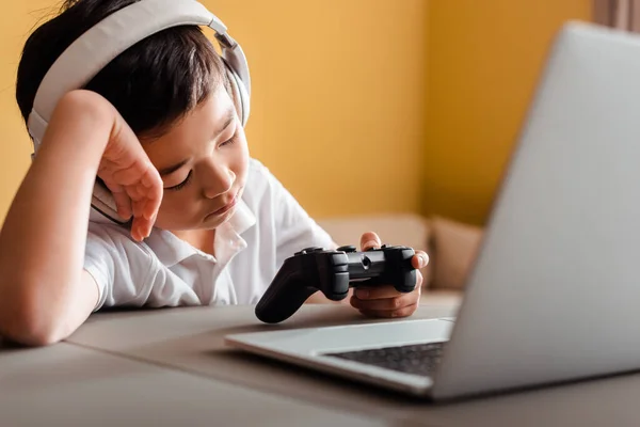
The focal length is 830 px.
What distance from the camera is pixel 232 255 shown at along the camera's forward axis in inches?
49.0

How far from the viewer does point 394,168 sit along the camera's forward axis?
358 cm

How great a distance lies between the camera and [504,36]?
348cm

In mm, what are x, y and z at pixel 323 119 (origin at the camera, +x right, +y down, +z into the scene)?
(14, -360, 3178)

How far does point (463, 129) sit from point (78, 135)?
2958 mm

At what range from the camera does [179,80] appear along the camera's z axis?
3.40ft

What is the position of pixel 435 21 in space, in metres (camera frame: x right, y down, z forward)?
(0.51, -0.85, 3.70)

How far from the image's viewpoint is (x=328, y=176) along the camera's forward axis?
321 centimetres

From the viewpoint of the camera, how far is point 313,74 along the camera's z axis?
3102 millimetres

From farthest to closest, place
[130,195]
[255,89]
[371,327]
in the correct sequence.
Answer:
[255,89], [130,195], [371,327]

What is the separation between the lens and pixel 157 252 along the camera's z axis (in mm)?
1161

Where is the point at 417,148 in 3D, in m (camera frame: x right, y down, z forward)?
(0.44, -0.29, 3.72)

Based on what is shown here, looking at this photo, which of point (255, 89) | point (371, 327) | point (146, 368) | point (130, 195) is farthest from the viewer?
point (255, 89)

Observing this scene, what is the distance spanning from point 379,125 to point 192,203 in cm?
245

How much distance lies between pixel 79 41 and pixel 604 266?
2.23ft

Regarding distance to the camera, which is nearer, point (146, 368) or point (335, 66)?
point (146, 368)

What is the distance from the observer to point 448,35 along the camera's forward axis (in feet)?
12.0

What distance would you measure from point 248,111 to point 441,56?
2.65 m

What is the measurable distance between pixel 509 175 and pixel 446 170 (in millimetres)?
3353

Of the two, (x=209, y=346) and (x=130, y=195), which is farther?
(x=130, y=195)

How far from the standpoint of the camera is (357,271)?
2.78 ft

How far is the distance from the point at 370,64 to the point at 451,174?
66 centimetres

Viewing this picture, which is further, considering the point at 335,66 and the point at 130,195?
the point at 335,66
